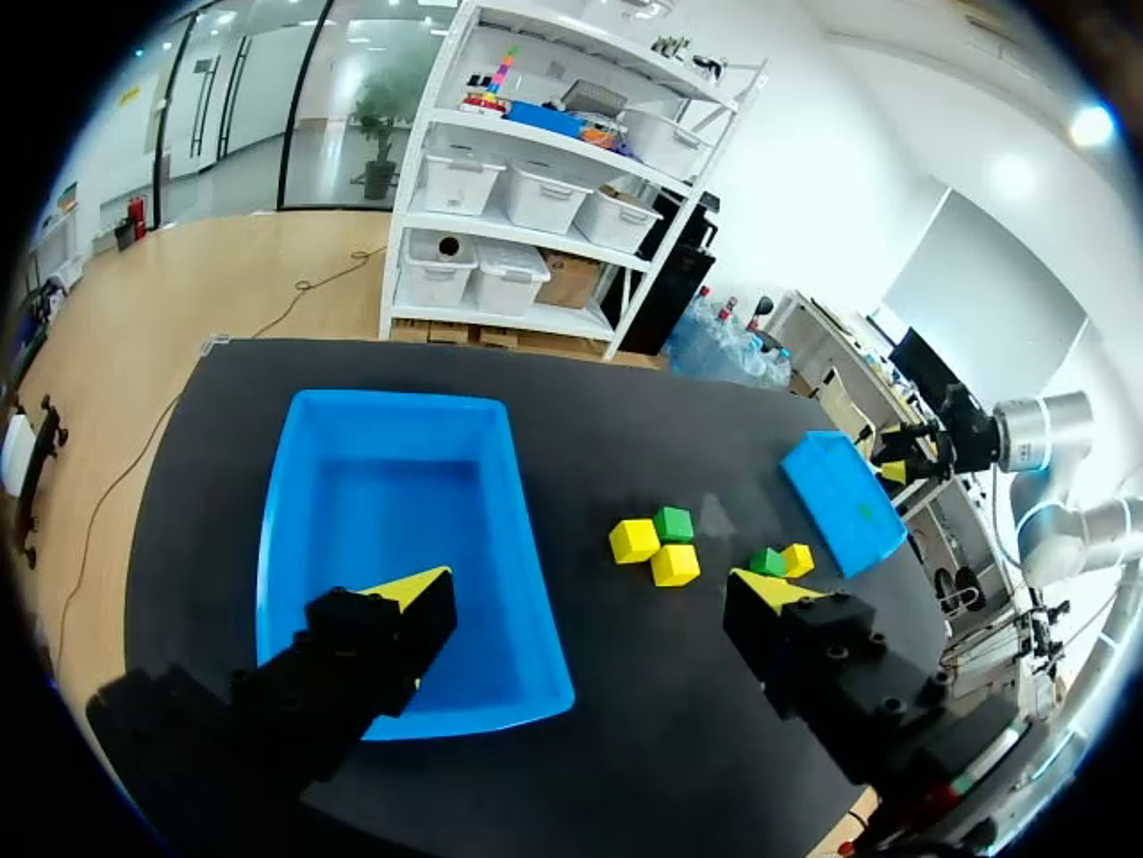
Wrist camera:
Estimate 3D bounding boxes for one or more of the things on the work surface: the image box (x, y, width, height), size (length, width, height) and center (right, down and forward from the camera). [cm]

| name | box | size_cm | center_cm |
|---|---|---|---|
| yellow cube | [652, 543, 48, 43] | [3.5, 2.9, 3.0] | [9.0, 12.7, 31.6] |
| yellow cube | [609, 518, 50, 47] | [3.5, 3.1, 2.9] | [5.2, 10.2, 32.1] |

